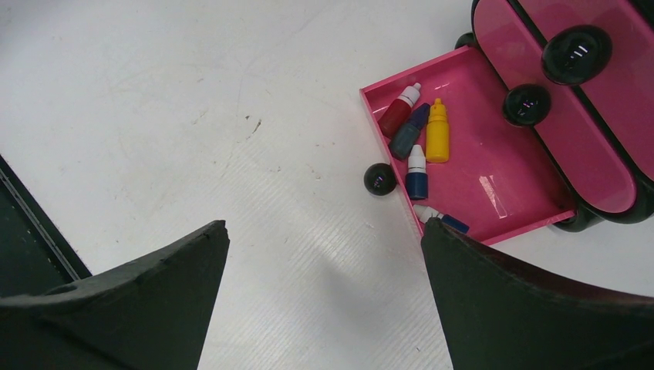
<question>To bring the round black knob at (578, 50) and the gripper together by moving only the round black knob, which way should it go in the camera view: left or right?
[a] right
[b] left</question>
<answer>b</answer>
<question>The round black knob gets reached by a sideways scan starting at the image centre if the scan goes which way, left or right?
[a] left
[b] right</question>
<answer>b</answer>
